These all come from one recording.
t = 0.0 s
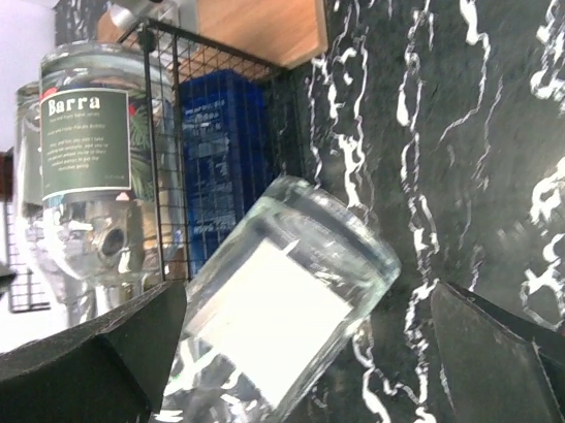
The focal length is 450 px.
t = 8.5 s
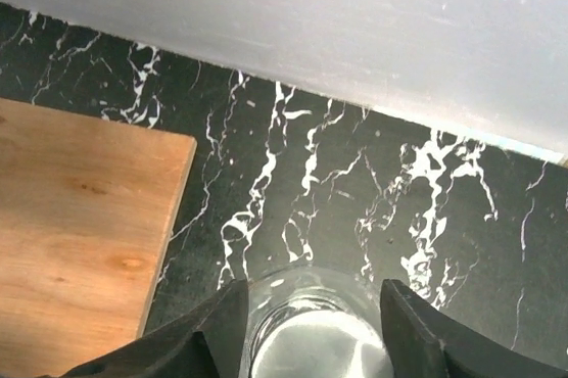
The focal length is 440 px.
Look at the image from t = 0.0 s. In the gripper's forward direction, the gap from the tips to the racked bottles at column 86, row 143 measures 15.1 centimetres.
